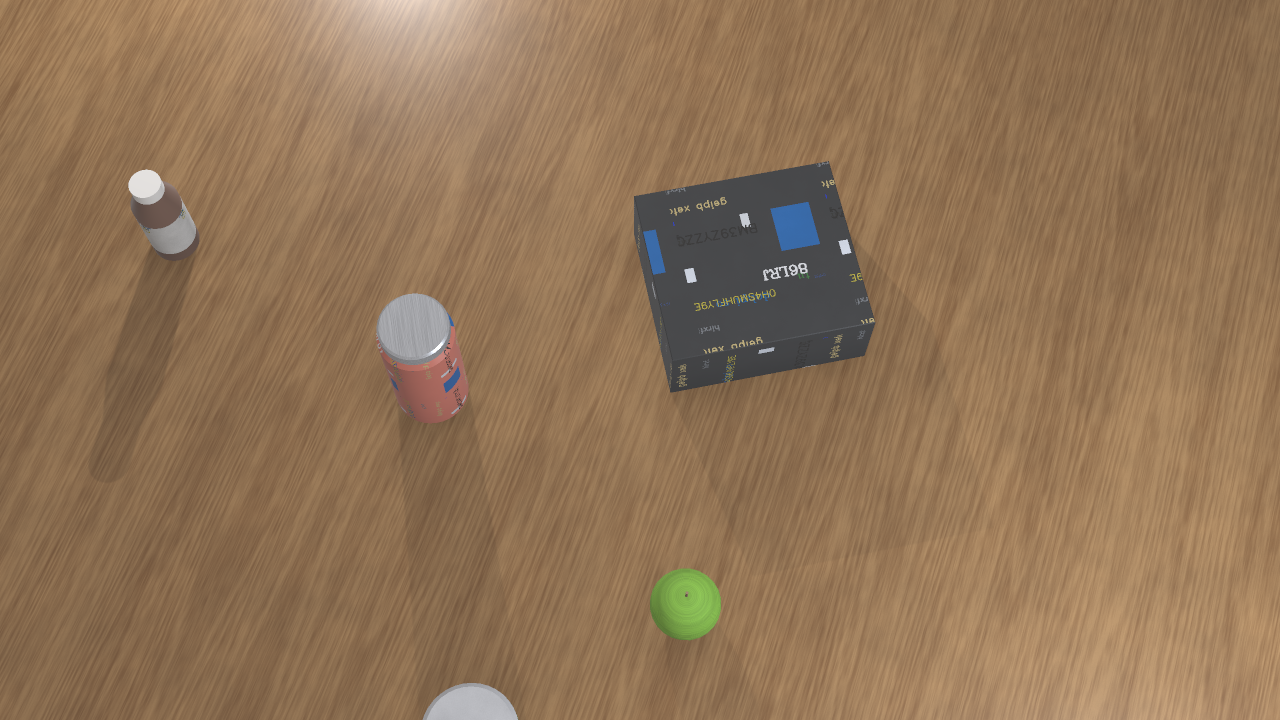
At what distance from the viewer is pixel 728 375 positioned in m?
1.538

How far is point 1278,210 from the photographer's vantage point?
162.9 centimetres

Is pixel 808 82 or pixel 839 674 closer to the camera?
pixel 839 674

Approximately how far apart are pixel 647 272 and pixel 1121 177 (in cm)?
50.0

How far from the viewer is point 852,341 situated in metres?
1.523

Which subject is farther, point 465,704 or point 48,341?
point 48,341

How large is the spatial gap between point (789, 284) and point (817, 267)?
1.26 inches

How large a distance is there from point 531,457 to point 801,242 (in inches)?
12.78

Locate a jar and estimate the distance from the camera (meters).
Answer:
(422,358), 1.397 meters

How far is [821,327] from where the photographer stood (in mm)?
1490

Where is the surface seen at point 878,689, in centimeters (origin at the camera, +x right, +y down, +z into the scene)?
(21.2, 29.3, 143.8)

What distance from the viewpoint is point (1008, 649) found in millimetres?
1453

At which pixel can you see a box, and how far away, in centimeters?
(751,276), 151.0 centimeters

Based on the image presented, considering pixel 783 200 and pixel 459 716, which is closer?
pixel 459 716

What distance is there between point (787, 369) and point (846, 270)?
0.114m

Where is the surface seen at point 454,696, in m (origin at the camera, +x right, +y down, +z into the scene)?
(-0.160, 0.291, 1.399)

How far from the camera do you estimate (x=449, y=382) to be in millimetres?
1465

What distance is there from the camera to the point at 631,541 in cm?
149.1

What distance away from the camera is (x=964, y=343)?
5.152ft
